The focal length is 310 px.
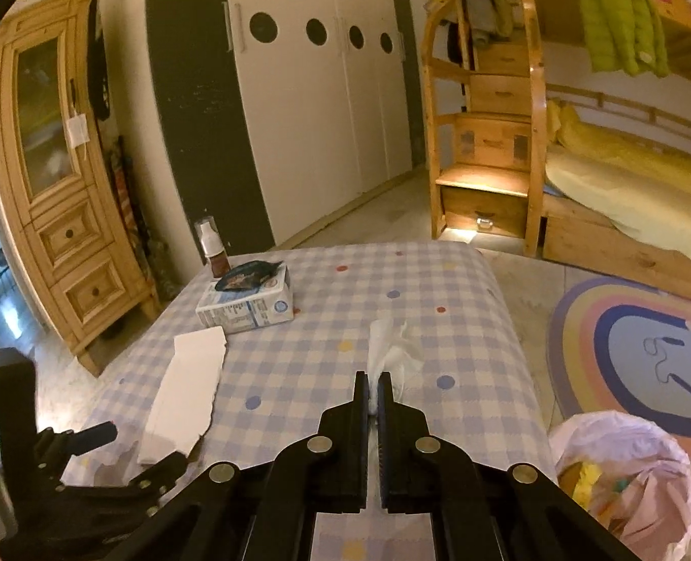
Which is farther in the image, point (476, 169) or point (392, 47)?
point (392, 47)

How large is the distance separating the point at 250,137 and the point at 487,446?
1.353 m

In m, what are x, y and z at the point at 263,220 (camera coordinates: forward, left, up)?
(1.376, 0.375, 0.274)

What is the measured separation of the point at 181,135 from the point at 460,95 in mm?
2208

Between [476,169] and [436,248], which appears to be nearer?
[436,248]

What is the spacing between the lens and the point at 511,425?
18.9 centimetres

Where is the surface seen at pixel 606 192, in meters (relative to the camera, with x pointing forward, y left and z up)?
(0.818, -0.941, 0.354)

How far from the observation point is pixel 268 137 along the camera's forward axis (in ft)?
4.174

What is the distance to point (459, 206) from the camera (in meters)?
1.400

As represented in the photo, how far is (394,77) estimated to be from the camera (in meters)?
1.949

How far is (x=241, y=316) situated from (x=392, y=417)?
0.269 metres

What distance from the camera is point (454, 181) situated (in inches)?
49.16

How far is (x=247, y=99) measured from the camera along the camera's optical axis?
44.21 inches

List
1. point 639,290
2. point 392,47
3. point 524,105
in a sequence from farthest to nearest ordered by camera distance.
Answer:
point 392,47 → point 524,105 → point 639,290

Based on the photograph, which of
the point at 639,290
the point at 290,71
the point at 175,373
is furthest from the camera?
the point at 290,71

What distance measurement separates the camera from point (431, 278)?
1.214 ft

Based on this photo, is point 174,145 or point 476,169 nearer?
point 174,145

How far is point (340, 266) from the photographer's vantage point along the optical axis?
432 mm

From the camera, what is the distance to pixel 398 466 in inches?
2.72

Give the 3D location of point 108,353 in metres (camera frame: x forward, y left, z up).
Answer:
(1.072, 1.062, -0.289)

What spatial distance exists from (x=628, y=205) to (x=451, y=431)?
1.181 meters

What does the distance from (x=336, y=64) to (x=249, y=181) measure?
89.6 centimetres

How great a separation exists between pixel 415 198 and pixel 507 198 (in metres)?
0.817
